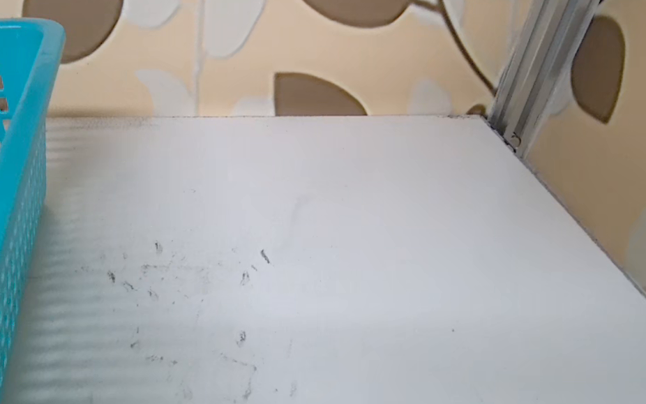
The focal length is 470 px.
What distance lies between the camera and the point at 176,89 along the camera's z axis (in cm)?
47.1

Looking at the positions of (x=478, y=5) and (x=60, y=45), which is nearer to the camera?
(x=60, y=45)

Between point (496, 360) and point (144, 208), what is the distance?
0.237 meters

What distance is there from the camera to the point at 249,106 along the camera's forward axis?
49.6 cm

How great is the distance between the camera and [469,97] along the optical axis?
1.781 ft

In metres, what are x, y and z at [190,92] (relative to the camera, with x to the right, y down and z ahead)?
(-0.136, -0.102, 0.475)

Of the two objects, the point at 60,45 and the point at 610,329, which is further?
the point at 610,329

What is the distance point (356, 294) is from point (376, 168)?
145 mm

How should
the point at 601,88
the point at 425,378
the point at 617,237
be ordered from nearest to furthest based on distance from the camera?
the point at 425,378 → the point at 617,237 → the point at 601,88

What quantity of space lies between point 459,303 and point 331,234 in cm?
8.9

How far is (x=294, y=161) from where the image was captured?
15.86 inches

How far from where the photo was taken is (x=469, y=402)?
23.9cm

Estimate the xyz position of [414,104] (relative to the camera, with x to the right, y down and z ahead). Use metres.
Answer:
(0.087, -0.089, 0.534)

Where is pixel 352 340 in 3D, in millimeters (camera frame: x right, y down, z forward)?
(15, 71, 257)

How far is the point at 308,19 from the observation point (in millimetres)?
470

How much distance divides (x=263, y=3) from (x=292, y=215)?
211mm

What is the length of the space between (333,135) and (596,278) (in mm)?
223

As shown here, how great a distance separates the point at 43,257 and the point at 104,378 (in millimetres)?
106

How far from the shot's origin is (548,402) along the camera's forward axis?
0.816 ft

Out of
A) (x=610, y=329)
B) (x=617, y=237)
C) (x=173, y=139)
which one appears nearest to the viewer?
(x=610, y=329)

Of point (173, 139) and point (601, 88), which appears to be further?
point (601, 88)

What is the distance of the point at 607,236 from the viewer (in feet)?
1.480

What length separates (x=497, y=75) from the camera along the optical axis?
0.536 metres
